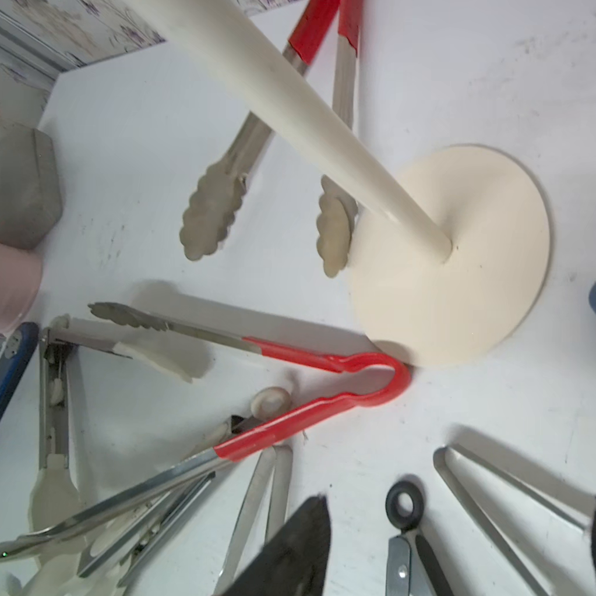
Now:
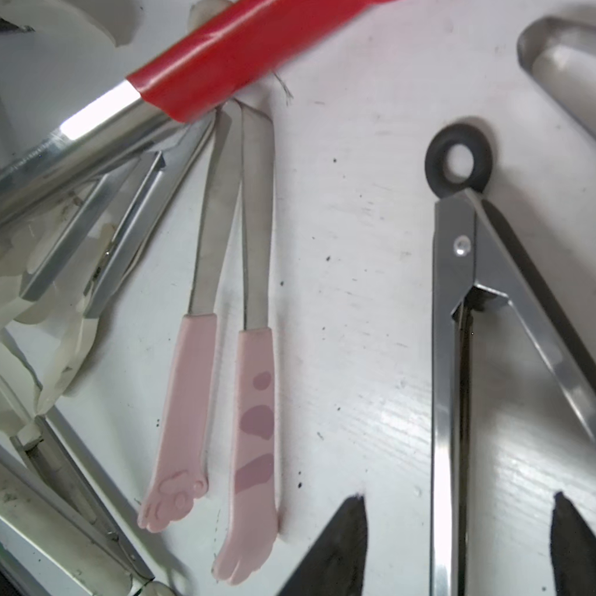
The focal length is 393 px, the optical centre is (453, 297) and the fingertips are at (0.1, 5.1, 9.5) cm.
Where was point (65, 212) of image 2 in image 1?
[136, 511]
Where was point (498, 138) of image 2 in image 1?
[427, 490]
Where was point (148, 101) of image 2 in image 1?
[221, 456]
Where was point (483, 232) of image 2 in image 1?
[415, 562]
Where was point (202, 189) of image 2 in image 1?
[240, 497]
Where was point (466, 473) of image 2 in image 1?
out of view
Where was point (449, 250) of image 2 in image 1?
[395, 573]
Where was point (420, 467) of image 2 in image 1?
out of view
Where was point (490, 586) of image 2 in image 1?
out of view
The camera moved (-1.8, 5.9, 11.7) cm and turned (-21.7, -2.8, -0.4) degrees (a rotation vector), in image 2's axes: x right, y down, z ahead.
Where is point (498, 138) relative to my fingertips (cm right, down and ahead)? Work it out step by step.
Match in image 1: (427, 490)
Lens distortion: small, but non-square pixels can throw off triangulation
Depth ≈ 12.3 cm
Right of the camera ≈ 1.4 cm
Down from the camera ≈ -4.7 cm
Offset = (right, down, depth) - fingertips = (1.4, -4.7, 12.3) - (0.1, 5.1, 9.5) = (1.3, -9.8, 2.8) cm
Between the fingers? no
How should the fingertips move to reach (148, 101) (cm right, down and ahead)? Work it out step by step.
Match in image 1: (221, 456)
Lens distortion: small, but non-square pixels can throw off triangulation
Depth ≈ 14.1 cm
Right of the camera ≈ -11.0 cm
Down from the camera ≈ -6.6 cm
Offset = (right, down, depth) - fingertips = (-11.0, -6.6, 14.1) - (0.1, 5.1, 9.5) = (-11.1, -11.7, 4.6) cm
Between the fingers? no
